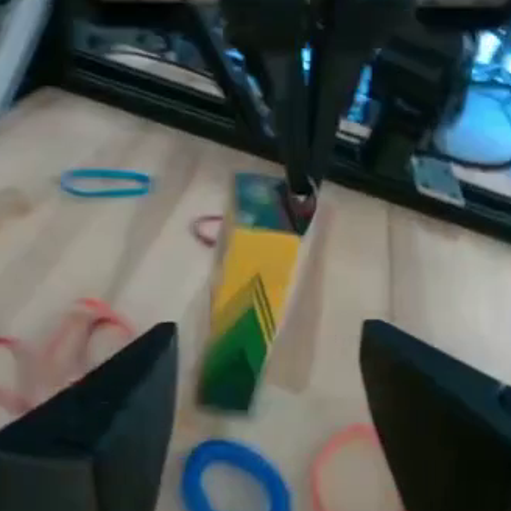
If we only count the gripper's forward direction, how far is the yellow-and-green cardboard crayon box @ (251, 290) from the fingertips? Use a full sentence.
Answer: To be level with the yellow-and-green cardboard crayon box @ (251, 290), the gripper must still advance 0.098 meters.
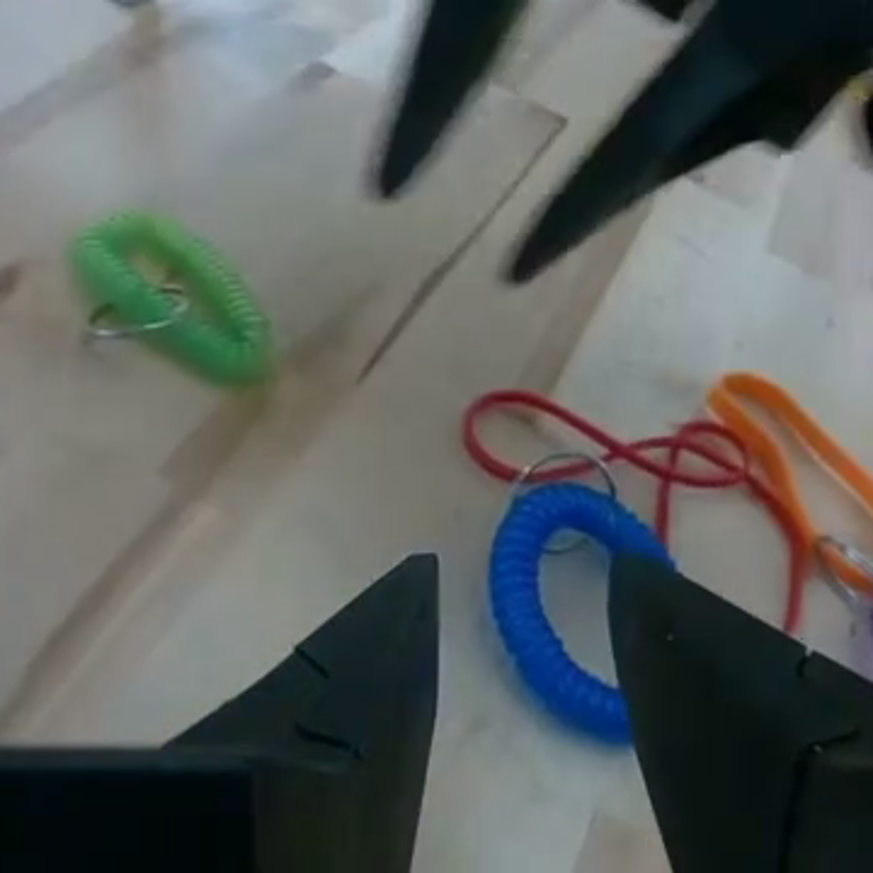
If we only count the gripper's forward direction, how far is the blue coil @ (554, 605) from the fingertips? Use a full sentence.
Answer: To be level with the blue coil @ (554, 605), the gripper must still advance 0.054 meters.
